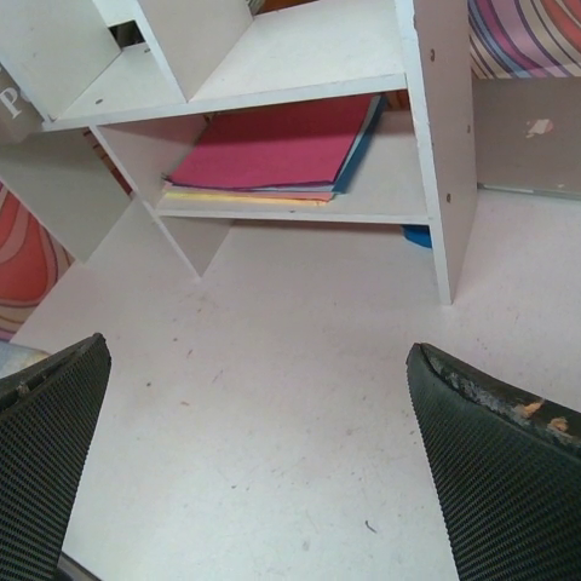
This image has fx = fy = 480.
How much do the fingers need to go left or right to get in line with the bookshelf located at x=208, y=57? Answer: 0.049 m left
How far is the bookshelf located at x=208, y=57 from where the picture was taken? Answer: 0.414 m
